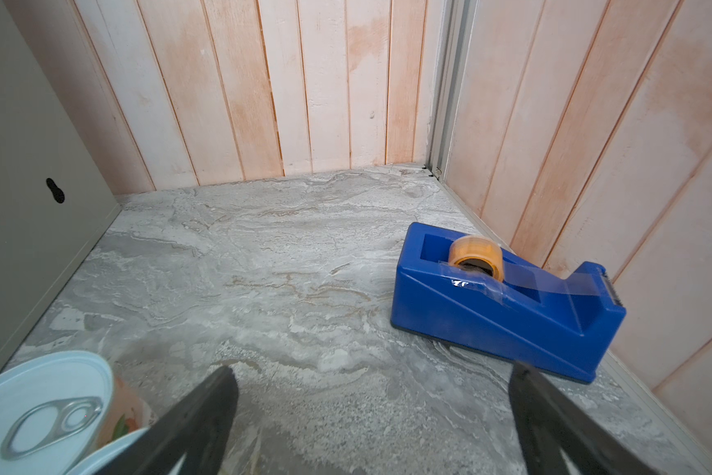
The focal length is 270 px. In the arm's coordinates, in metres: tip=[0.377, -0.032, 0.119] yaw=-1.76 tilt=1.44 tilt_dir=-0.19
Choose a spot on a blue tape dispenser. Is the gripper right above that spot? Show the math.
Blue tape dispenser: at (505, 307)
Spot straight below the gripper: below the image
Offset right in the image ~ 0.097 m
Offset up in the image ~ 0.076 m
Image right, in the arm's axes = (cos(yaw), sin(yaw)) = (cos(-1.76), sin(-1.76)) = (-0.188, -0.982)
Image up, in the arm's axes = (-sin(yaw), cos(yaw)) = (0.982, -0.188)
Move = offset right * image right + offset up * image up = 0.097 * (-0.188, -0.982) + 0.076 * (0.982, -0.188) = (0.056, -0.110) m
Goal = tip + move = (0.377, -0.032) + (0.056, -0.110) = (0.433, -0.142) m
Length of the move = sqrt(0.056**2 + (-0.110)**2) = 0.123 m
Lined up (within 0.02 m)? 0.123 >= 0.02, so no
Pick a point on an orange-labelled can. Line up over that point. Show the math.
Orange-labelled can: at (49, 400)
Spot straight below the gripper: below the image
Offset right in the image ~ -0.153 m
Offset up in the image ~ 0.018 m
Image right, in the arm's axes = (cos(yaw), sin(yaw)) = (cos(-1.76), sin(-1.76)) = (-0.188, -0.982)
Image up, in the arm's axes = (-sin(yaw), cos(yaw)) = (0.982, -0.188)
Move = offset right * image right + offset up * image up = -0.153 * (-0.188, -0.982) + 0.018 * (0.982, -0.188) = (0.046, 0.147) m
Goal = tip + move = (0.377, -0.032) + (0.046, 0.147) = (0.423, 0.115) m
Length of the move = sqrt(0.046**2 + 0.147**2) = 0.154 m
Lined up before the move (within 0.02 m)? 0.154 >= 0.02, so no
